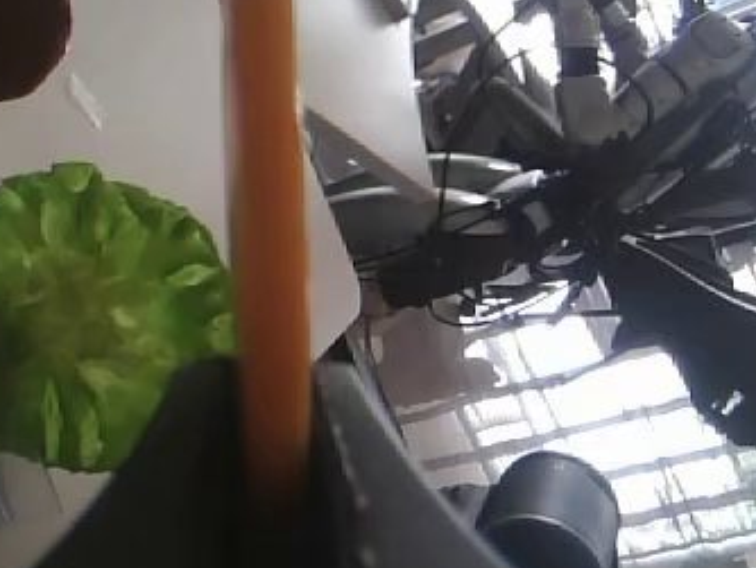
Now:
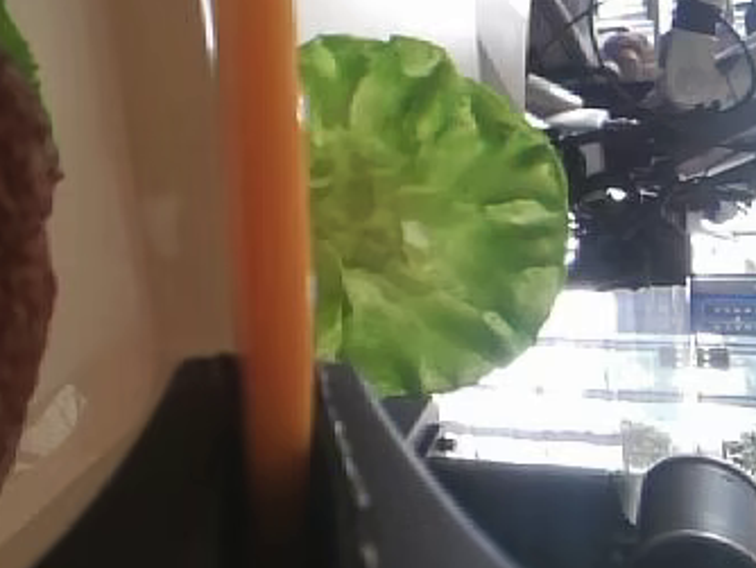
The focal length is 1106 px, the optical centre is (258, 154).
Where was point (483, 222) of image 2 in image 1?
[168, 292]
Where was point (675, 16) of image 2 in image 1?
[561, 67]
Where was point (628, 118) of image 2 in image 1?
[561, 171]
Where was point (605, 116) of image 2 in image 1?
[540, 175]
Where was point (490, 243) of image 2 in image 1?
[178, 307]
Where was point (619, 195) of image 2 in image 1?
[575, 244]
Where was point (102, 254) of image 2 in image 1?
out of view
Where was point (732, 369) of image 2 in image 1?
out of view
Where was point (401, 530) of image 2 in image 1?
on the gripper
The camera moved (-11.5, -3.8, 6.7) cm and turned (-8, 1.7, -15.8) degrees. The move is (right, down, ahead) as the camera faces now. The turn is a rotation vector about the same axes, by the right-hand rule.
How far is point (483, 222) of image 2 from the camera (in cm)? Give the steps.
Same point in image 1: (168, 292)
Lens distortion: small
With the camera's turn undone = (168, 292) rotated by (8, -1.7, 15.8) degrees = (123, 105)
Disparity in x = 123 - 483 = -360 px
Pixels from centre = 123 - 258 = -135 px
Depth = (focal length * move right - pixels from centre * move ahead) / disparity = (1106 * (-11.5) - (-135) * 6.7) / (-360) = (-12719 - (-904.5)) / (-360) = -11814.5 / (-360) = 32.8 cm
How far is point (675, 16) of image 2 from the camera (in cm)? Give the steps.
Same point in image 1: (561, 67)
Lens distortion: small
With the camera's turn undone = (561, 67) rotated by (8, -1.7, 15.8) degrees = (564, -5)
Disparity in x = 564 - 675 = -111 px
Pixels from centre = 564 - 258 = 306 px
Depth = (focal length * move right - pixels from centre * move ahead) / disparity = (1106 * (-11.5) - 306 * 6.7) / (-111) = (-12719 - 2050.2) / (-111) = -14769.2 / (-111) = 133.1 cm
